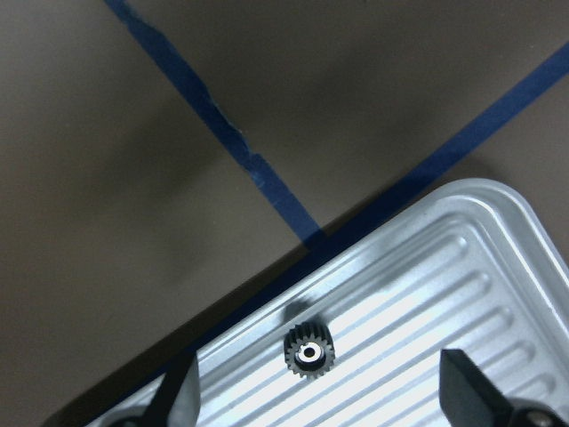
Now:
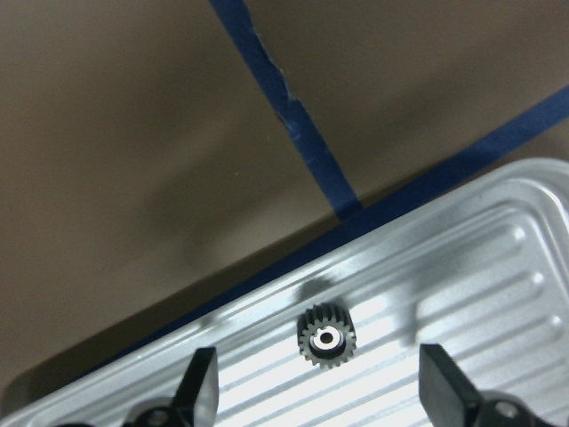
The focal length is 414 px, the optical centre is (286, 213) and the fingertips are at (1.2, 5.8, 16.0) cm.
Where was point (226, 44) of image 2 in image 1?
[190, 115]
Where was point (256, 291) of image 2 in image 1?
[247, 318]
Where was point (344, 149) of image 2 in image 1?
[303, 189]
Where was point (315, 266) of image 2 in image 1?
[294, 290]
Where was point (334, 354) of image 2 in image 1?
[317, 365]
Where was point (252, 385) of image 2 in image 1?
[252, 401]
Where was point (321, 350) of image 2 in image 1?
[306, 363]
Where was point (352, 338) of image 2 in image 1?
[331, 350]
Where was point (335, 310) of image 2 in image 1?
[314, 328]
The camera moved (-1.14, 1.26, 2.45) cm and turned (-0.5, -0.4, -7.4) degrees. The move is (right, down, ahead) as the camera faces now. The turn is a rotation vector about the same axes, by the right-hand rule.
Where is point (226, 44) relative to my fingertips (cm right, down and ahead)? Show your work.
Same point in image 1: (190, 115)
Lens distortion: small
Corrected for the turn = (190, 115) rotated by (0.5, 0.4, 7.4) degrees = (206, 100)
Parallax in y = 100 - 44 = 56 px
Pixels from centre = 100 - 213 = -113 px
Depth = (focal length * move down - pixels from centre * move ahead) / parallax = (414 * 1.26 - (-113) * 2.45) / 56 = (521.64 - (-276.85)) / 56 = 798.49 / 56 = 14.3 cm
Right of the camera = (x - centre x) * depth / focal length = (226 - 286) * 14.3 / 414 = -2.1 cm
Down from the camera = (y - centre y) * depth / focal length = (44 - 213) * 14.3 / 414 = -5.8 cm
From the fingertips = (right, down, depth) - fingertips = (-2.1, -5.8, 14.3) - (1.2, 5.8, 16.0) = (-3.3, -11.6, -1.7) cm
Would the fingertips close on that exact spot? no
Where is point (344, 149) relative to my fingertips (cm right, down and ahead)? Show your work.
Same point in image 1: (303, 189)
Lens distortion: small
Corrected for the turn = (303, 189) rotated by (0.5, 0.4, 7.4) degrees = (309, 188)
Parallax in y = 188 - 149 = 39 px
Pixels from centre = 188 - 213 = -25 px
Depth = (focal length * move down - pixels from centre * move ahead) / parallax = (414 * 1.26 - (-25) * 2.45) / 39 = (521.64 - (-61.25)) / 39 = 582.89 / 39 = 14.9 cm
Right of the camera = (x - centre x) * depth / focal length = (344 - 286) * 14.9 / 414 = 2.1 cm
Down from the camera = (y - centre y) * depth / focal length = (149 - 213) * 14.9 / 414 = -2.3 cm
From the fingertips = (right, down, depth) - fingertips = (2.1, -2.3, 14.9) - (1.2, 5.8, 16.0) = (0.9, -8.1, -1.1) cm
Would the fingertips close on that exact spot? no
